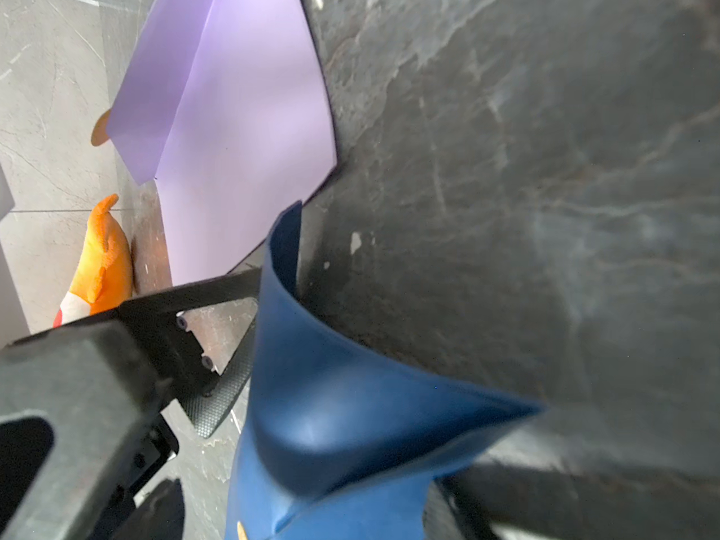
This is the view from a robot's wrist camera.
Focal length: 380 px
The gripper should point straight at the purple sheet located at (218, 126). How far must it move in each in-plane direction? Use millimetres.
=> Adjust 46 millimetres to the left and 68 millimetres up.
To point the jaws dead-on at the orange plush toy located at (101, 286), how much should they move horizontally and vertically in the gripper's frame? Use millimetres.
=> Aligning the claw with the orange plush toy located at (101, 286) in the gripper frame takes 230 millimetres to the left and 101 millimetres down.
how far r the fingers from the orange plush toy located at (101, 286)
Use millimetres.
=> Something like 394 millimetres.
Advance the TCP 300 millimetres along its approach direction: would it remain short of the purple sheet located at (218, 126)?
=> No
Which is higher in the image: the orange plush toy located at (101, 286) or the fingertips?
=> The orange plush toy located at (101, 286) is higher in the image.
